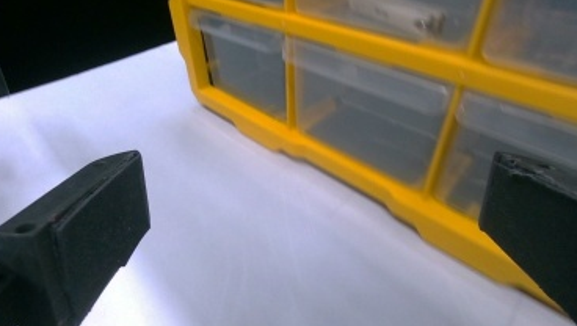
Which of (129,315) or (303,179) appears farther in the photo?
(303,179)

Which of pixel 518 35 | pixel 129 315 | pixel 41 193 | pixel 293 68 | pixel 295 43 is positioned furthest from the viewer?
pixel 41 193

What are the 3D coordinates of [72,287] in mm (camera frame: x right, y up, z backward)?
(-39, -22, -61)

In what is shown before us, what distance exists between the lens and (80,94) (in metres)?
0.397

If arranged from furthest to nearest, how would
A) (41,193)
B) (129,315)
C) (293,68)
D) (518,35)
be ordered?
(41,193) > (293,68) > (129,315) > (518,35)

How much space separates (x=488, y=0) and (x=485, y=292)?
0.158m

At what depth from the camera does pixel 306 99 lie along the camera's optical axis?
0.258 m

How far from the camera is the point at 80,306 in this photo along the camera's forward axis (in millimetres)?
63

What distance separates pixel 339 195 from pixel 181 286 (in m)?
0.128

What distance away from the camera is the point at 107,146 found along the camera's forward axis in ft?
1.042

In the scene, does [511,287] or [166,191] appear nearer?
[511,287]

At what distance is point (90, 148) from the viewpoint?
1.038 ft

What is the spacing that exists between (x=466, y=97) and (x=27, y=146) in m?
0.369

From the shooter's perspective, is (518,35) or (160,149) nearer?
(518,35)

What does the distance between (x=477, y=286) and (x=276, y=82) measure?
0.640 feet

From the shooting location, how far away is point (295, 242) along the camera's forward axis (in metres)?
0.232

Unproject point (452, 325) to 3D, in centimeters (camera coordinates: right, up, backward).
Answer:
(8.9, -8.8, -18.7)

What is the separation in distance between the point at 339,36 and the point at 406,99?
0.055 m

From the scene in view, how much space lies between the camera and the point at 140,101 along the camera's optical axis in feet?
1.254

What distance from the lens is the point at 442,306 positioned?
195 mm

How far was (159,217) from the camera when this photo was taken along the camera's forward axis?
9.87 inches

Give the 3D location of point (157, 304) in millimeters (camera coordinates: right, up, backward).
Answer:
(-76, -83, -199)
